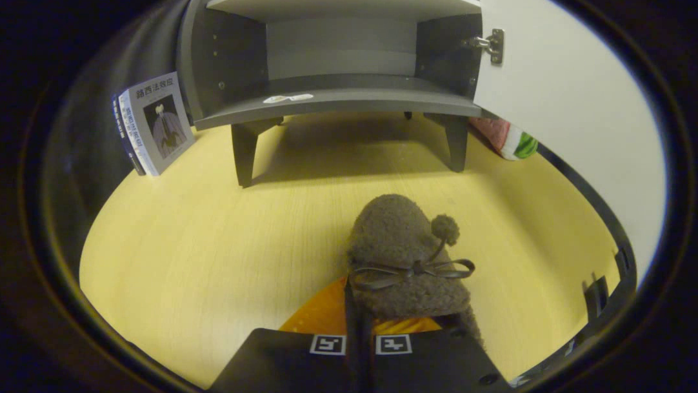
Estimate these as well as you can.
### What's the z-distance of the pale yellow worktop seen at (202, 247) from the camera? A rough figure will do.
Close to 19 cm.

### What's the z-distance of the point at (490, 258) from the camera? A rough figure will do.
Close to 17 cm.

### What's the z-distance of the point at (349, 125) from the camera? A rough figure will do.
Close to 42 cm.

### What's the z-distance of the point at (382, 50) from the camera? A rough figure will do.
Close to 35 cm.

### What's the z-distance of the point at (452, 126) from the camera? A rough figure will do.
Close to 25 cm.

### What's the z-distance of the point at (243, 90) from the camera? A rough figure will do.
Close to 26 cm.

